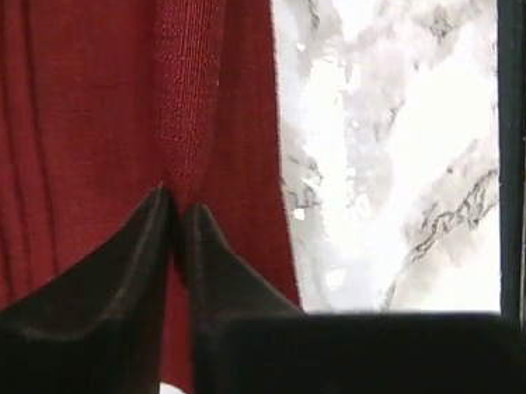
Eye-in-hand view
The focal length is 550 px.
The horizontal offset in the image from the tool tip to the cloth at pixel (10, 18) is 5.3cm to the left.
